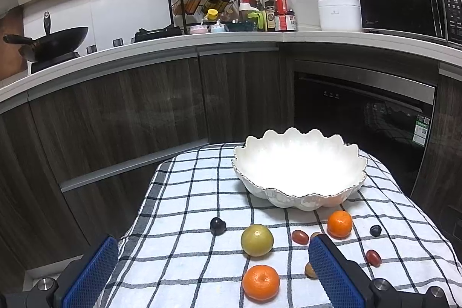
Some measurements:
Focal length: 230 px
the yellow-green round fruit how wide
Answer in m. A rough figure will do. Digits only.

0.05

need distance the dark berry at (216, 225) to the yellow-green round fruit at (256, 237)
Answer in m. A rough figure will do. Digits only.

0.08

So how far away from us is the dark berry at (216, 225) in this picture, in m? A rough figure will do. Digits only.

0.37

